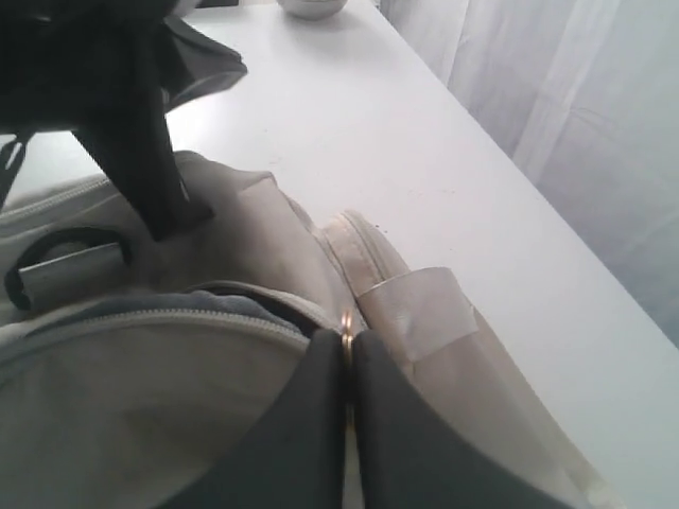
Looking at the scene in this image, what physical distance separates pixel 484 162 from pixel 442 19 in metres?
0.406

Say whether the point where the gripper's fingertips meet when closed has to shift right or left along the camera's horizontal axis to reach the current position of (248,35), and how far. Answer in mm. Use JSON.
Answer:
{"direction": "left", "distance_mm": 149}

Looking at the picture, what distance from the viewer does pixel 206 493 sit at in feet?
0.204

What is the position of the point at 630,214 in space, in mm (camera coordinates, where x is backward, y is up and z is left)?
(-611, 20, -338)

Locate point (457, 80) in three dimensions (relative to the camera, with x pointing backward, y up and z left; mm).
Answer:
(-932, 270, -211)

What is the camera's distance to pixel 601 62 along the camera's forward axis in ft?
2.019

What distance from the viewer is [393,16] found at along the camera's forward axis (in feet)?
3.801

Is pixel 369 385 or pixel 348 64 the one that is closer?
pixel 369 385

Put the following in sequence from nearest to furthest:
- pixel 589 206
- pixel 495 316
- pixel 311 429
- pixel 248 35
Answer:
1. pixel 311 429
2. pixel 495 316
3. pixel 589 206
4. pixel 248 35

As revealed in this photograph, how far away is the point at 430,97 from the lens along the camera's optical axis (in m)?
0.783

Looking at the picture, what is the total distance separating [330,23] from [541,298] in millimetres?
624

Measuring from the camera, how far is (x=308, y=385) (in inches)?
3.58

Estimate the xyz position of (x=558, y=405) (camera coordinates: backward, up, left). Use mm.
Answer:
(-446, -147, -186)

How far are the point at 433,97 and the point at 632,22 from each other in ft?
0.929

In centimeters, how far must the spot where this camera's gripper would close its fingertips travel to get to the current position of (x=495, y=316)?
41.6

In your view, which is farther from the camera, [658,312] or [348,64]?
[348,64]

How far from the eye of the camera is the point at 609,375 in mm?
472

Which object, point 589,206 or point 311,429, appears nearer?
point 311,429

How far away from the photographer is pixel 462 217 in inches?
23.61

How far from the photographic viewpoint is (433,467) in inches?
2.62

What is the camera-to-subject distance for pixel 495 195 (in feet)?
2.083

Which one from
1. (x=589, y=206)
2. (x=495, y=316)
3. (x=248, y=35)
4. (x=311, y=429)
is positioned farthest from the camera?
(x=248, y=35)

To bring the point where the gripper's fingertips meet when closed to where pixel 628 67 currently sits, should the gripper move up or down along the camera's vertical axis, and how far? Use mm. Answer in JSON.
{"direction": "up", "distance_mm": 214}

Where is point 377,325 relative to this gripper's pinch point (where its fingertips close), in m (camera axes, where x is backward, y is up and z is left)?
(-0.196, -0.023, -0.022)

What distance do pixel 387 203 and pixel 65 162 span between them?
0.369 m

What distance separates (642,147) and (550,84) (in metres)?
0.173

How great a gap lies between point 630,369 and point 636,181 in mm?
228
